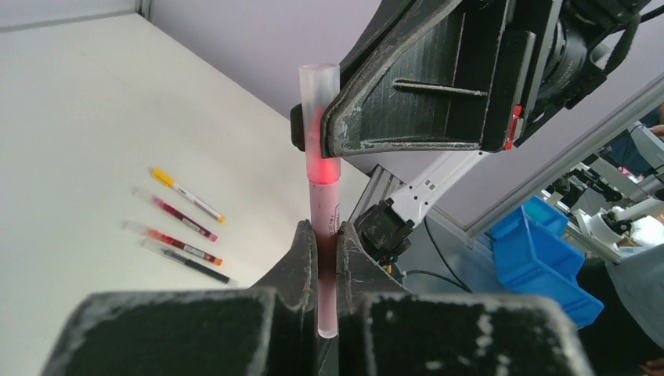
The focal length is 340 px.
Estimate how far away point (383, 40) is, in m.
0.123
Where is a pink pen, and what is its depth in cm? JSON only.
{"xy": [319, 76], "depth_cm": 9.8}
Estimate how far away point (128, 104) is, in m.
0.621
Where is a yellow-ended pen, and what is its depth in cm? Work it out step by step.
Location: (160, 175)
Edge pixels: (153, 170), (222, 221)
Size in pixels = √((222 - 153)² + (221 - 170)²) = 86 px
True size ≈ 14.1 cm
Distance = focal length × true size / size in pixels = 340 × 14.1 / 86 = 55.7 cm
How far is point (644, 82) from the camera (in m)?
0.595
